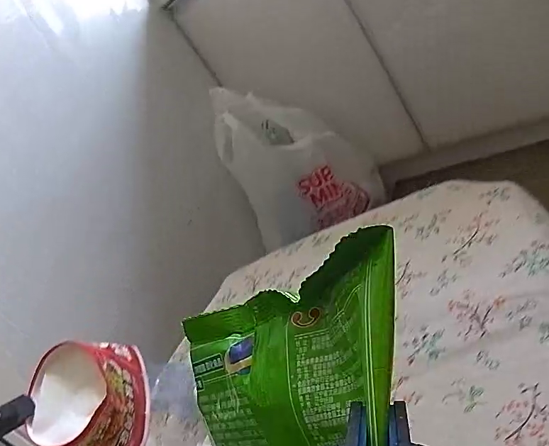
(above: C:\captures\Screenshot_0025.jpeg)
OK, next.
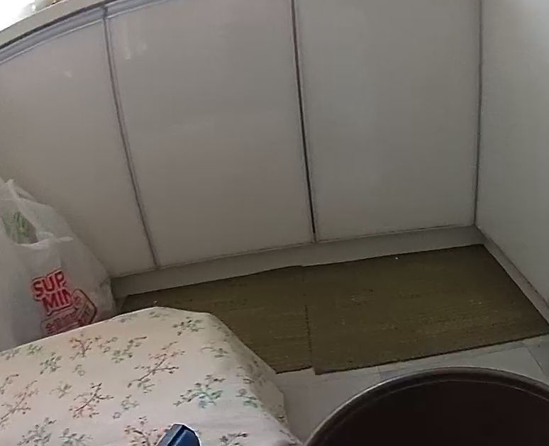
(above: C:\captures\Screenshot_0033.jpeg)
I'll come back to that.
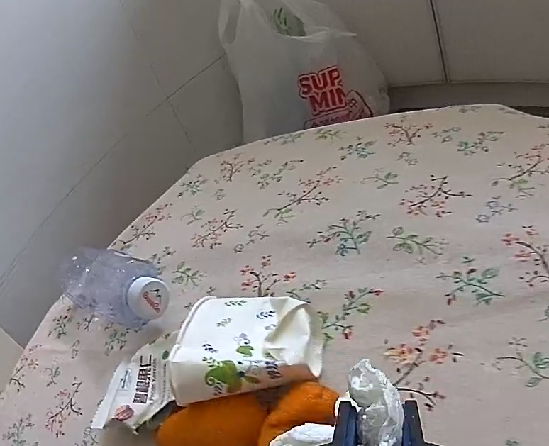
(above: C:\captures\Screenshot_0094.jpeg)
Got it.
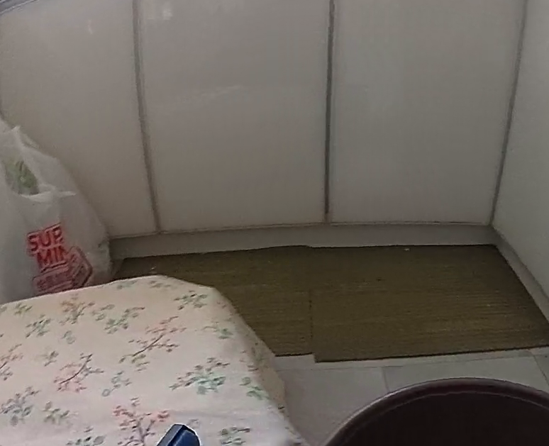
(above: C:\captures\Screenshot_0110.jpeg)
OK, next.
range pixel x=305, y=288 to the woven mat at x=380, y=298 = 16.3cm
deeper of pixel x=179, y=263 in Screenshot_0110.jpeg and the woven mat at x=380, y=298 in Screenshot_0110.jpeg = Pixel x=179, y=263 in Screenshot_0110.jpeg
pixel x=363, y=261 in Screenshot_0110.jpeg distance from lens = 100.8cm
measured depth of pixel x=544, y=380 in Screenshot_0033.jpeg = 61.8cm
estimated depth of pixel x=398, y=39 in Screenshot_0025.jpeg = 86.7cm
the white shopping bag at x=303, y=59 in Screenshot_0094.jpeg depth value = 78.8cm
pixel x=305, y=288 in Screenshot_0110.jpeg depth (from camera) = 93.2cm
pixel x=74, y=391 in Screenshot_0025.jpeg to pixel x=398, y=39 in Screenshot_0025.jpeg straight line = 87.3cm
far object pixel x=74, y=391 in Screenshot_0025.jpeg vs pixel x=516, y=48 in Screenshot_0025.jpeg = Pixel x=516, y=48 in Screenshot_0025.jpeg
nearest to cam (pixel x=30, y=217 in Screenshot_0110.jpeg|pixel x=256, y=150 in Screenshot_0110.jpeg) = Pixel x=30, y=217 in Screenshot_0110.jpeg
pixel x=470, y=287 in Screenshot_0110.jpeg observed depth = 88.9cm
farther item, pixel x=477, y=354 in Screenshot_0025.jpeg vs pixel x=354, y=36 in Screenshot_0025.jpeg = Pixel x=354, y=36 in Screenshot_0025.jpeg
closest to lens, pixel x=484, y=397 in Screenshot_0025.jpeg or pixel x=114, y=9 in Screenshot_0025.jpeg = Pixel x=484, y=397 in Screenshot_0025.jpeg
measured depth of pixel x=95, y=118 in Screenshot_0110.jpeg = 91.9cm
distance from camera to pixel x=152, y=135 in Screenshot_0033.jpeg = 95.1cm
